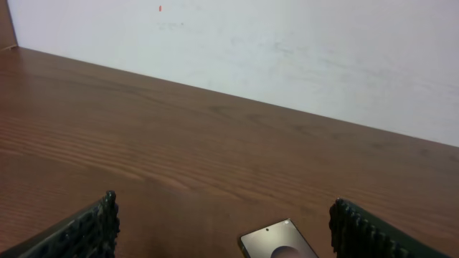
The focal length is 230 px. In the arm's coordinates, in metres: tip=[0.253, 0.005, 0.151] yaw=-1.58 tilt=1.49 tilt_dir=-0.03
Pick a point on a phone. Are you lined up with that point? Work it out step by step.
Phone: pixel (276, 241)
Where the gripper would land if lowered straight down: below the image
Offset right in the image ≈ 0.089 m
Offset up in the image ≈ 0.098 m
Image right, in the arm's axes = (cos(yaw), sin(yaw)) = (cos(-1.58), sin(-1.58)) = (-0.009, -1.000)
Image up, in the arm's axes = (-sin(yaw), cos(yaw)) = (1.000, -0.009)
Move = offset right × image right + offset up × image up = 0.089 × (-0.009, -1.000) + 0.098 × (1.000, -0.009) = (0.097, -0.090) m
New position = tip + move = (0.253, 0.005) + (0.097, -0.090) = (0.350, -0.085) m
Length of the move = √(0.097² + (-0.090)²) = 0.132 m
Lined up (within 0.02 m)? 0.132 ≥ 0.02, so no
